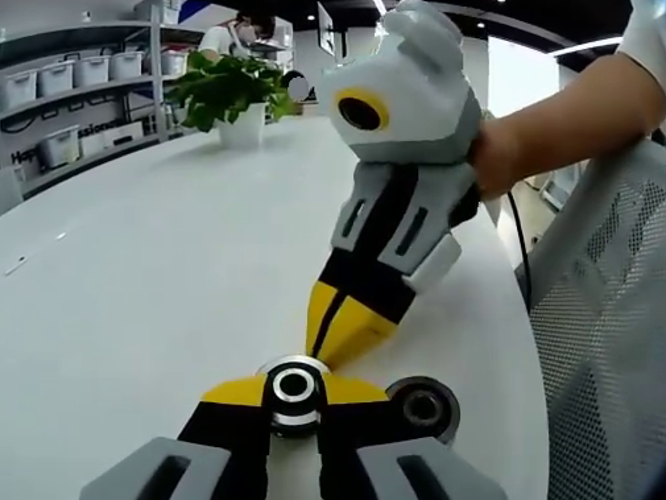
### depth of the spot at pixel (227, 309)
Use a full sentence.
The camera's distance to the spot at pixel (227, 309) comes out to 18.9 centimetres.

### depth of the spot at pixel (112, 187)
Use a full sentence.
The camera's distance to the spot at pixel (112, 187) comes out to 46.4 centimetres.

### depth of the spot at pixel (206, 211)
Use a full sentence.
The camera's distance to the spot at pixel (206, 211) comes out to 33.5 centimetres.

### depth of the spot at pixel (311, 471)
Use a full sentence.
The camera's distance to the spot at pixel (311, 471) comes out to 9.8 centimetres.

